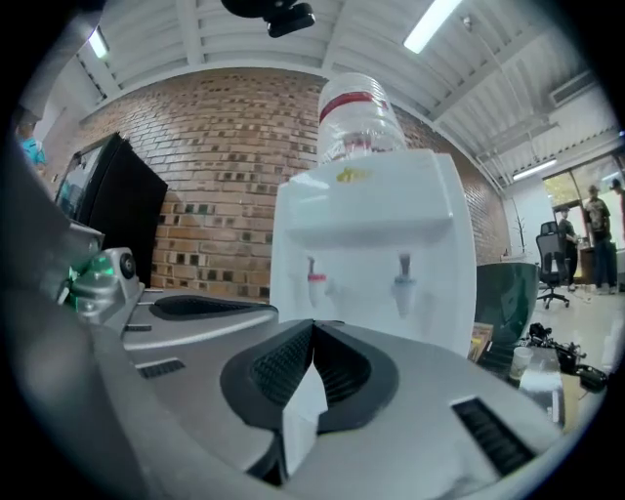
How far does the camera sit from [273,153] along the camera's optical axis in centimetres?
70.2

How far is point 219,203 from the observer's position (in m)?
0.60

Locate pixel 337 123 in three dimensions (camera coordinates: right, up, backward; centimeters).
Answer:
(5.6, 28.4, -28.1)

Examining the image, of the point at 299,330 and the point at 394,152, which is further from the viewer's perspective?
the point at 394,152

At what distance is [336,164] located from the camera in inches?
8.30

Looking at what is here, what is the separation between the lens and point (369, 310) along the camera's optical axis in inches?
7.51

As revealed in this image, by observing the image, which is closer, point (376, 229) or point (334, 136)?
point (376, 229)

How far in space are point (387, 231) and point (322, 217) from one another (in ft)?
0.30

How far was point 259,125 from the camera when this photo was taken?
70.5 cm

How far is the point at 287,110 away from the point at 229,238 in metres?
0.91

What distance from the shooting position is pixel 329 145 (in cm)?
28.6

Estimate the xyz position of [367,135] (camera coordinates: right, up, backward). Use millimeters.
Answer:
(108, 220, -242)

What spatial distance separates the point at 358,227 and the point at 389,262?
65mm

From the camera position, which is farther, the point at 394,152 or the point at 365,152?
the point at 365,152

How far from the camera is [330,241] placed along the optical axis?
0.731ft

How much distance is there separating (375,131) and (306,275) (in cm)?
31.4

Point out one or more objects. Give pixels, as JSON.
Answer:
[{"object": "cup", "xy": [523, 366]}]

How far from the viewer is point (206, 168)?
60.5cm
